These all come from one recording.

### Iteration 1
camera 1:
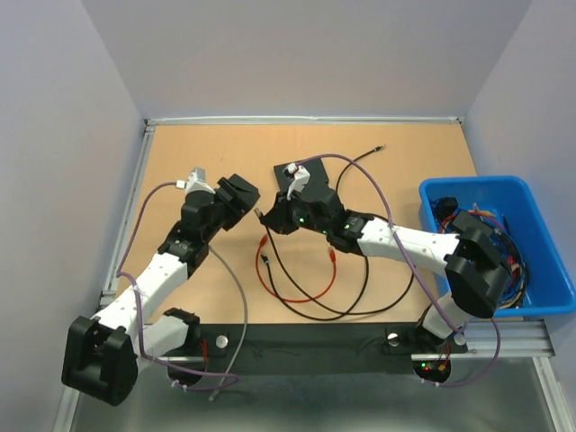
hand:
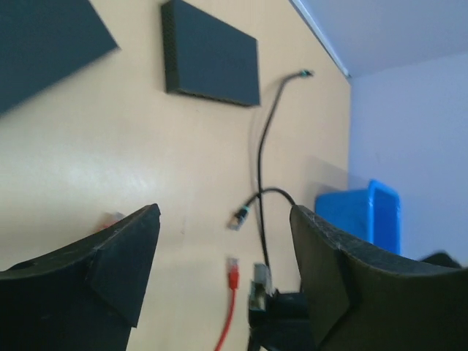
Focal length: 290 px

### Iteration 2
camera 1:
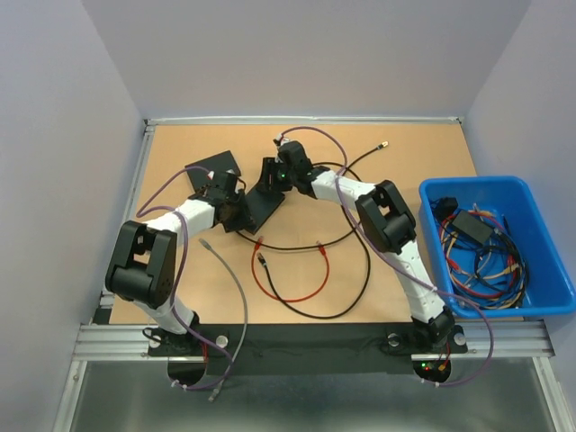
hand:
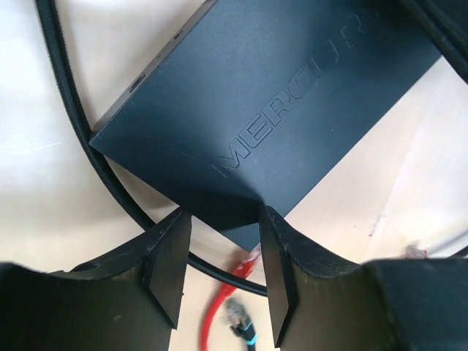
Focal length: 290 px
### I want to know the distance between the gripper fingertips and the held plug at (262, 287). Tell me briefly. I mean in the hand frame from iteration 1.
Close to 45 mm.


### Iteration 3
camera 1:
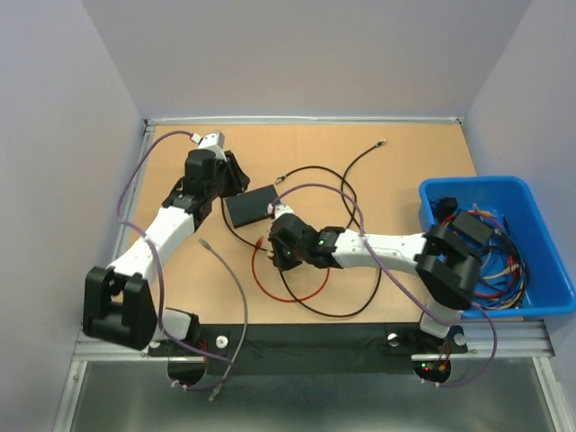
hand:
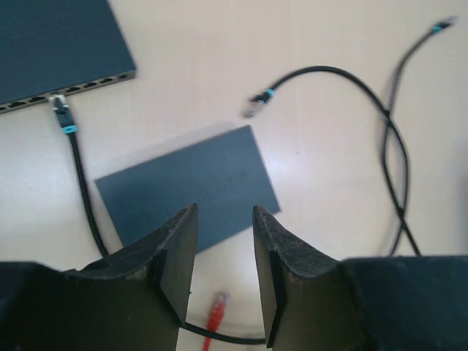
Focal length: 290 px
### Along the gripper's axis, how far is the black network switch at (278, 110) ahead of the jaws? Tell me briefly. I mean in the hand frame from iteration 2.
That'd be 27 mm.

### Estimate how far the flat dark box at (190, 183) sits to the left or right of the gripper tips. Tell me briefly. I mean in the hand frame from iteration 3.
37 mm left, more or less.

